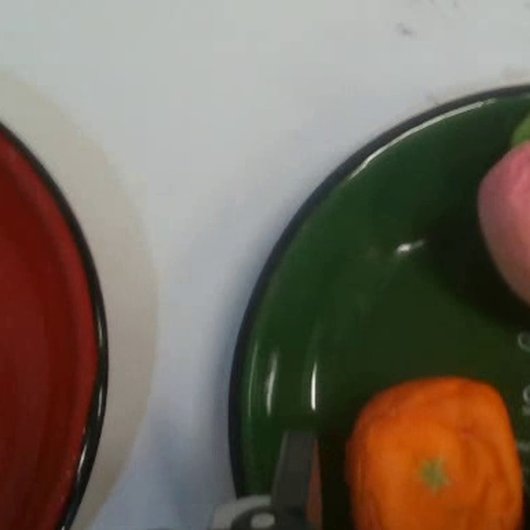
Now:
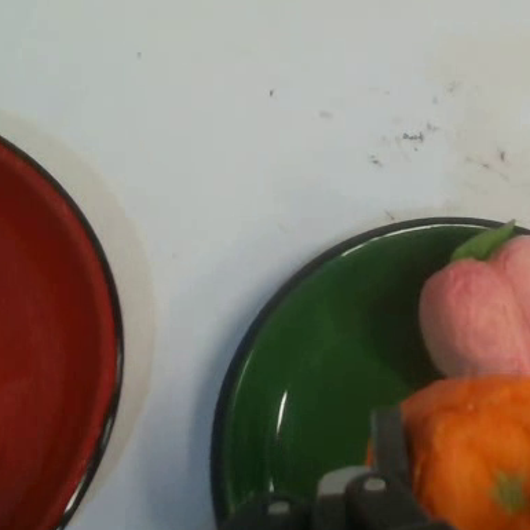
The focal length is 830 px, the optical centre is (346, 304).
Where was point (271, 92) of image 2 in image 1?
out of view
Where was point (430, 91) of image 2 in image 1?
out of view
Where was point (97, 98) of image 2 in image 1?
[48, 11]
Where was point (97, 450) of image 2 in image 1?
[86, 458]
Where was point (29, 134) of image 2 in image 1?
out of view
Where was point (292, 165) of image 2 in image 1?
[299, 55]
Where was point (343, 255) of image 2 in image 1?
[368, 161]
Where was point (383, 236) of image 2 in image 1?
[419, 126]
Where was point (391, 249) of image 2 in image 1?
[434, 144]
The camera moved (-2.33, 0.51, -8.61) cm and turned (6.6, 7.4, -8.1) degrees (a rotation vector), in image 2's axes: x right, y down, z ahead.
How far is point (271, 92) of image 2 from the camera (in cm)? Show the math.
Match in image 1: out of view, so can't triangulate
Estimated depth ≈ 43.7 cm
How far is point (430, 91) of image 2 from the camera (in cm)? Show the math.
Match in image 1: out of view, so can't triangulate
Estimated depth ≈ 45.5 cm
